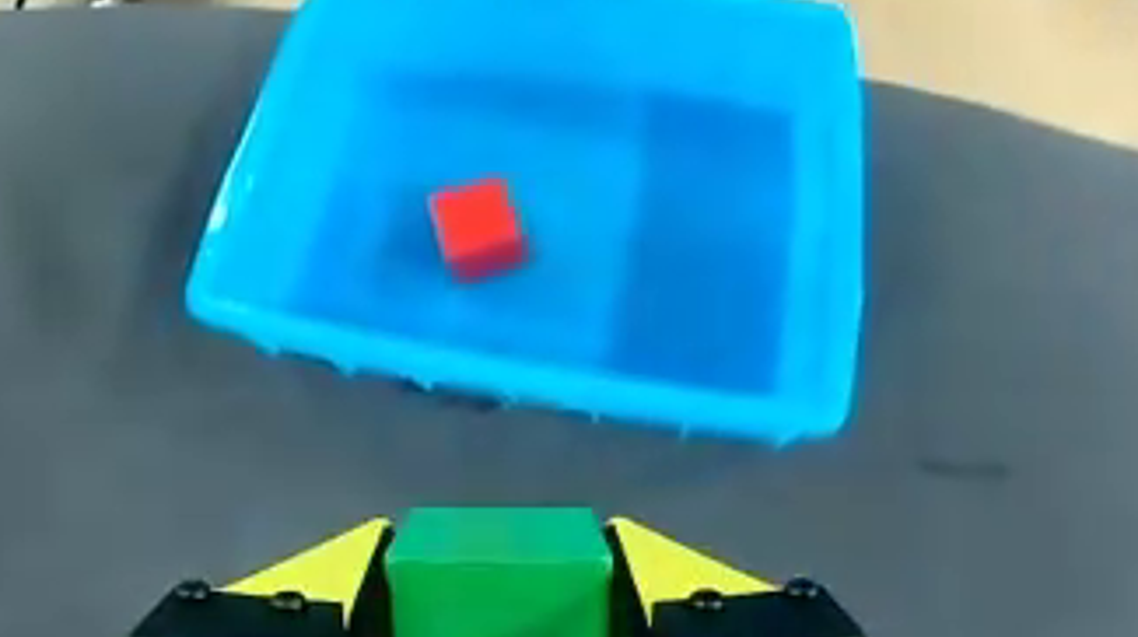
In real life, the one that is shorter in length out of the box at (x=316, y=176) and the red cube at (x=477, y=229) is the red cube.
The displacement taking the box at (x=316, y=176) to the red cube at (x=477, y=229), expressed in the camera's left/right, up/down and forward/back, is 73 mm to the right, 25 mm down and 30 mm back.
